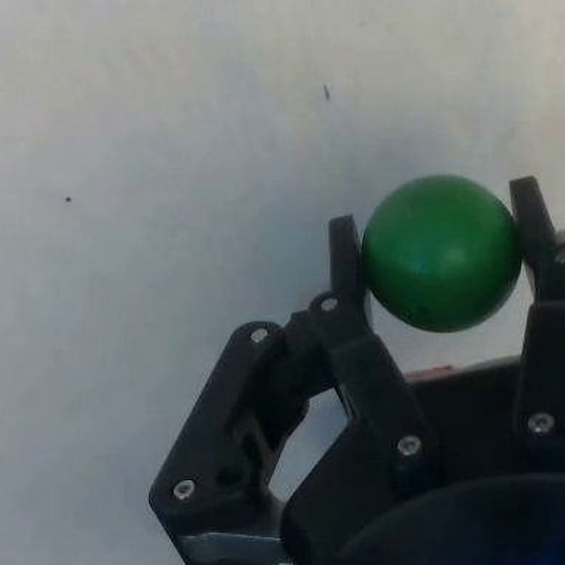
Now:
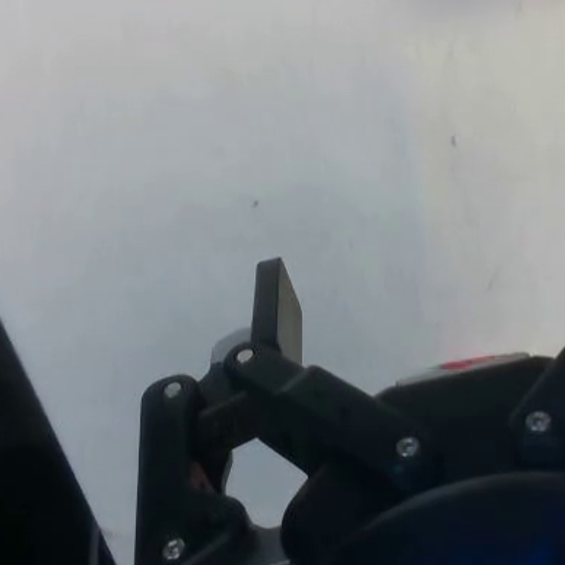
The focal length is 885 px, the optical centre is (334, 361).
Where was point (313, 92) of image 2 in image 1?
[116, 39]
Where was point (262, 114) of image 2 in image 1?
[50, 76]
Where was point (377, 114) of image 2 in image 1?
[213, 64]
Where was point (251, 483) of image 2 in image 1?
[138, 540]
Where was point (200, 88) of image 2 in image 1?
out of view
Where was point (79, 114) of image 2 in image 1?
out of view
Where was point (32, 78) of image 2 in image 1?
out of view
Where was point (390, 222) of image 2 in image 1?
[257, 212]
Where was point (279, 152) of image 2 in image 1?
[86, 128]
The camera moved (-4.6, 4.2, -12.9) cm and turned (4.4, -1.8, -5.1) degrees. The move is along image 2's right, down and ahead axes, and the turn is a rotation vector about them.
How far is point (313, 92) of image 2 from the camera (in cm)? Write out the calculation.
Match in image 1: (116, 39)
Lens distortion: small
With the camera's turn undone = (116, 39) rotated by (-4.4, 1.8, 5.1) degrees = (176, 100)
Parallax in x = 176 - 313 = -137 px
Pixels from centre = 176 - 334 = -158 px
Depth = (focal length * move right - pixels from centre * move ahead) / parallax = (885 * (-4.6) - (-158) * (-12.9)) / (-137) = (-4071 - 2038.2) / (-137) = -6109.2 / (-137) = 44.6 cm
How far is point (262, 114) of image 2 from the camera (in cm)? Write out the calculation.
Match in image 1: (50, 76)
Lens distortion: small
With the camera's turn undone = (50, 76) rotated by (-4.4, 1.8, 5.1) degrees = (109, 130)
Parallax in x = 109 - 262 = -153 px
Pixels from centre = 109 - 334 = -225 px
Depth = (focal length * move right - pixels from centre * move ahead) / parallax = (885 * (-4.6) - (-225) * (-12.9)) / (-153) = (-4071 - 2902.5) / (-153) = -6973.5 / (-153) = 45.6 cm
